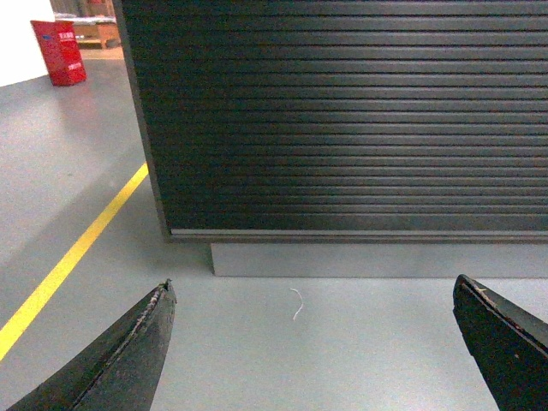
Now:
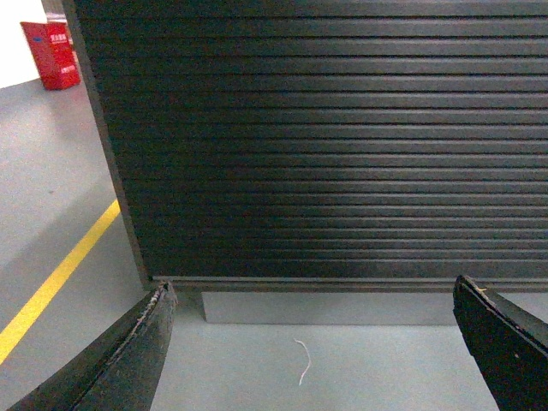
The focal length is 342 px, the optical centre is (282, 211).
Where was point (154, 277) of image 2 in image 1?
[173, 231]
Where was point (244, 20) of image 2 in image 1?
[251, 15]
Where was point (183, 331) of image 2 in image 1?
[196, 283]
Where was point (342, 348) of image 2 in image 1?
[331, 294]
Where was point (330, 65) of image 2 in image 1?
[317, 50]
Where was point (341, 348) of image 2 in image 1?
[330, 294]
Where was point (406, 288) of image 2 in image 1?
[384, 239]
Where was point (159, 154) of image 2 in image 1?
[182, 123]
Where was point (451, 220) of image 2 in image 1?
[418, 179]
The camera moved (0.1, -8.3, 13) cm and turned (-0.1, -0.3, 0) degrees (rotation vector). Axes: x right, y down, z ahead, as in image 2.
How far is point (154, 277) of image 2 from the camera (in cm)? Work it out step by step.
In image 1: (173, 231)
Lens distortion: small
Without the rotation = (173, 231) rotated by (0.1, 0.3, 0) degrees = (175, 230)
Disparity in y = 230 - 277 = -47 px
Pixels from centre = 230 - 211 = 19 px
Depth = (focal length * move down - pixels from centre * move ahead) / disparity = (342 * (-8.3) - 19 * 13) / (-47) = (-2838.6 - 247) / (-47) = -3085.6 / (-47) = 65.7 cm
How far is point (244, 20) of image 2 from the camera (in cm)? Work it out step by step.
In image 1: (251, 15)
Lens distortion: small
Without the rotation = (251, 15) rotated by (0.1, 0.3, 0) degrees = (253, 14)
Disparity in x = 253 - 244 = 9 px, too small to triangulate
Estimated depth: about 43.1 cm
